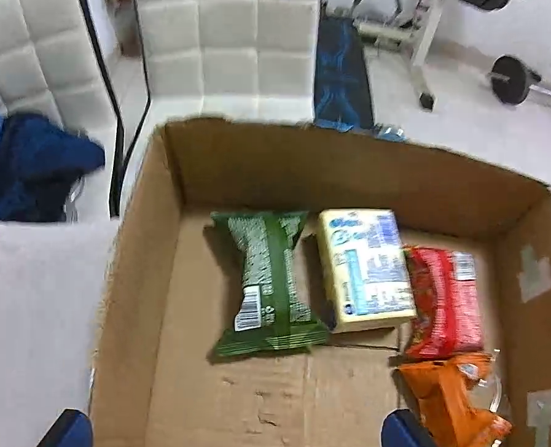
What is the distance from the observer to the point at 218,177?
31.5cm

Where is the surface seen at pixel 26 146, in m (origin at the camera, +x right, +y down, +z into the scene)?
(-0.501, -0.187, 0.641)

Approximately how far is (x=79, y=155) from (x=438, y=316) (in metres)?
0.718

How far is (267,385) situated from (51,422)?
18.5cm

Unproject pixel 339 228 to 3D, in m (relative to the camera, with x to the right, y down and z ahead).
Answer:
(0.052, 0.003, 0.305)

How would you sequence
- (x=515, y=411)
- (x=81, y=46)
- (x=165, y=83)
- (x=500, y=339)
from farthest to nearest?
(x=165, y=83)
(x=81, y=46)
(x=500, y=339)
(x=515, y=411)

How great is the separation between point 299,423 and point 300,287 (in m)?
0.115

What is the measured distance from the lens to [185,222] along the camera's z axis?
1.108 ft

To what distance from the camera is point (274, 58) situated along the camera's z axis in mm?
819

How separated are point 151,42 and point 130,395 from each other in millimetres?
769

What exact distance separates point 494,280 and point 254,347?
25.9 cm

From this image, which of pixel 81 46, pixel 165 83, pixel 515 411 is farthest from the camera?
pixel 165 83

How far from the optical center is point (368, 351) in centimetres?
29.5

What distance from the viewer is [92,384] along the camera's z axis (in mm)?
166

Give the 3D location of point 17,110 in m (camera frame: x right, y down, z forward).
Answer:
(-0.572, -0.296, 0.685)

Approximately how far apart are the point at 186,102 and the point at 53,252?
2.175 ft

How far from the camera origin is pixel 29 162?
0.636m

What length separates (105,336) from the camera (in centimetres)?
18.6

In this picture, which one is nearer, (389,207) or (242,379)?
(242,379)

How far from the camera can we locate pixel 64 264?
0.305m

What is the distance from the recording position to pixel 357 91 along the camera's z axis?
1324 millimetres

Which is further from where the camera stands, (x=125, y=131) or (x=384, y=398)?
(x=125, y=131)

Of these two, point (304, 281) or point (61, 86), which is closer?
point (304, 281)
